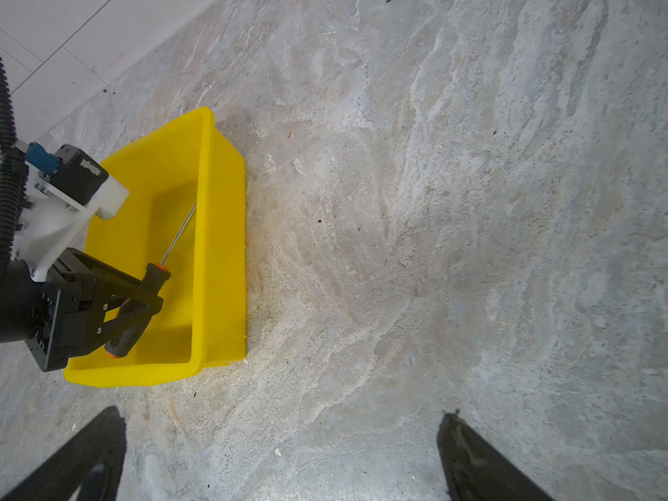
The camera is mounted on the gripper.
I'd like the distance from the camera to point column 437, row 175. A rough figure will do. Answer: 25 centimeters
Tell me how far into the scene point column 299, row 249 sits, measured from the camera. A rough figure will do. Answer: 28 centimeters
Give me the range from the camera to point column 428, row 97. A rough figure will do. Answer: 27 centimeters
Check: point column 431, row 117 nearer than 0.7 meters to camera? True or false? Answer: true
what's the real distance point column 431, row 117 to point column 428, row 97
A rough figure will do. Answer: 2 centimeters
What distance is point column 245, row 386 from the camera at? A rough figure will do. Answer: 26 centimeters
